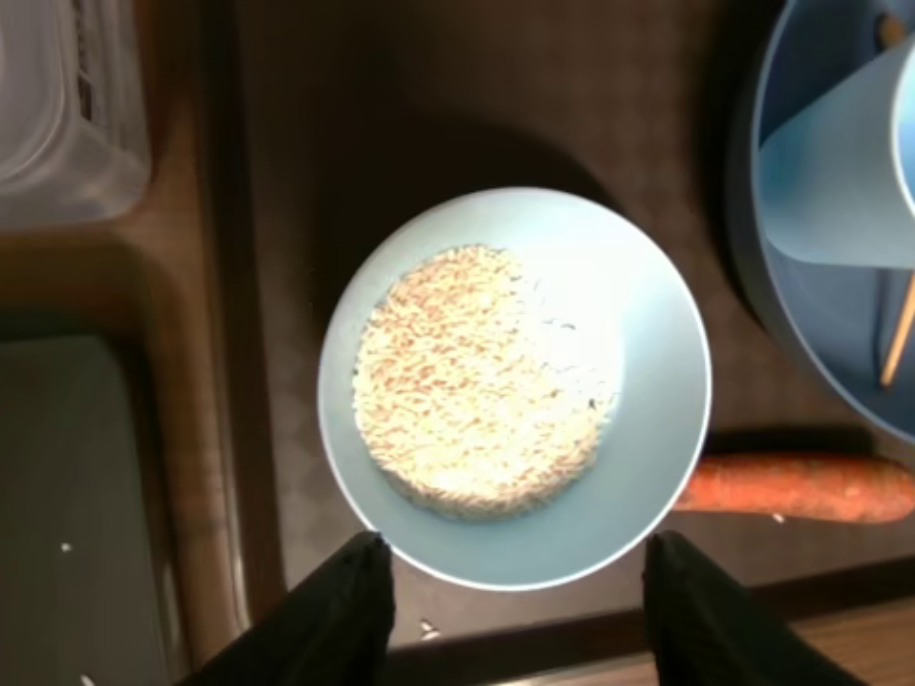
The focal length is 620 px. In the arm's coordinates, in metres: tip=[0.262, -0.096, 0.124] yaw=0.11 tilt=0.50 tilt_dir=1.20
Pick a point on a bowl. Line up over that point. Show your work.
Bowl: pixel (586, 250)
Spot straight below the gripper: (422, 437)
Offset right in the image: about 0.053 m
Offset up in the image: about 0.064 m
Image right, in the arm's axes = (cos(yaw), sin(yaw)) = (cos(0.11), sin(0.11)) = (0.994, 0.110)
Image up, in the arm's axes = (-sin(yaw), cos(yaw)) = (-0.110, 0.994)
Move = offset right * image right + offset up * image up = 0.053 * (0.994, 0.110) + 0.064 * (-0.110, 0.994) = (0.046, 0.069) m
Target = tip + move = (0.262, -0.096) + (0.046, 0.069) = (0.308, -0.027) m
Distance to move = sqrt(0.046^2 + 0.069^2) = 0.083 m
Lined up before the move (within 0.02 m)? 0.083 >= 0.02, so no
